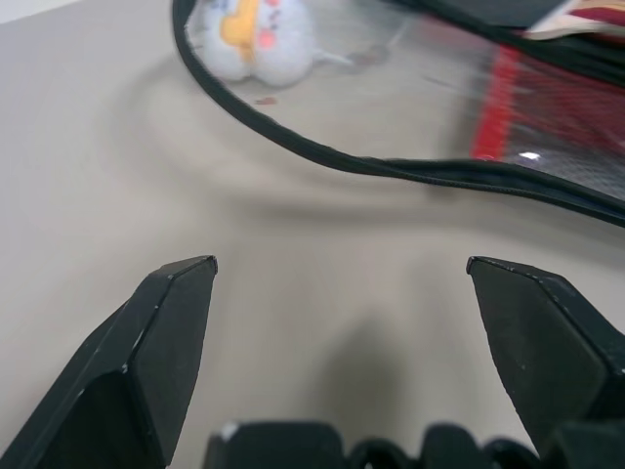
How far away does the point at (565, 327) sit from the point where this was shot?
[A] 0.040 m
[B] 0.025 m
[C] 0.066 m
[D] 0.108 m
[C]
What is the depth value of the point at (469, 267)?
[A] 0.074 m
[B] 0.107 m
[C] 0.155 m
[B]
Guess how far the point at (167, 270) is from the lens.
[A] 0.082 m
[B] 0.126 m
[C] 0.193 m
[A]
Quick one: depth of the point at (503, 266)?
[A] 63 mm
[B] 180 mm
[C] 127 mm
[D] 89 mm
[D]
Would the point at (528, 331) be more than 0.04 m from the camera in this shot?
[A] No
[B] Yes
[B]
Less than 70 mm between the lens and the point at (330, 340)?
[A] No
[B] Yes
[A]
